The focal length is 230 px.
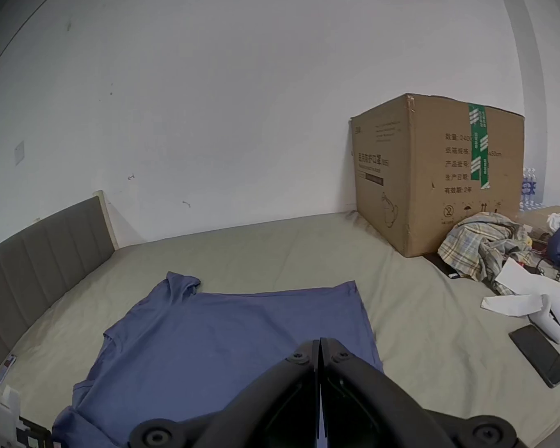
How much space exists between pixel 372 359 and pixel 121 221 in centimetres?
153.4

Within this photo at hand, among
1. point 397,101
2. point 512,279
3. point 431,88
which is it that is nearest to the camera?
point 512,279

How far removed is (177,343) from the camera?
0.450m

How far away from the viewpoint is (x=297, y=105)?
1.079 meters

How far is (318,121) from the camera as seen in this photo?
109.8 cm

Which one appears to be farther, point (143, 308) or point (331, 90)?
point (331, 90)

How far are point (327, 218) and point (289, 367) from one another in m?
1.078

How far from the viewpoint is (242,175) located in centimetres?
119.7

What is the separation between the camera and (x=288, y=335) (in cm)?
42.9

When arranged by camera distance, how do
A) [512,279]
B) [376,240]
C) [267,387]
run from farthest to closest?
[376,240]
[512,279]
[267,387]

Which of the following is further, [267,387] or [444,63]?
[444,63]

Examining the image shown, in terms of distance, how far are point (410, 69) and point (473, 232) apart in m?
1.007

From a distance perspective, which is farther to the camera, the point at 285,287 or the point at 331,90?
the point at 331,90

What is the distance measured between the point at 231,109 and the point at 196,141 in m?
0.244

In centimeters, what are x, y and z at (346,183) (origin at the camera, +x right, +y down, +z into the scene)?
(34.5, -22.1, 119.2)

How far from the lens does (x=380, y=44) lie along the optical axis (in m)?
0.928

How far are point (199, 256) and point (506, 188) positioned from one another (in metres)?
1.212

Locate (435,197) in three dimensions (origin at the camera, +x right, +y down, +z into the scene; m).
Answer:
(0.452, -0.087, 0.581)

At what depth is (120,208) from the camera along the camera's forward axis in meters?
1.266

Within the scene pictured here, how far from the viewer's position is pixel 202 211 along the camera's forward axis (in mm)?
1261

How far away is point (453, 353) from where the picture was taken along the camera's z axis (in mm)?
286

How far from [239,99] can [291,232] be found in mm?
719

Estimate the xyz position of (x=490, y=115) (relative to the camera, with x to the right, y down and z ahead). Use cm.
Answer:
(64.7, -37.3, 48.1)
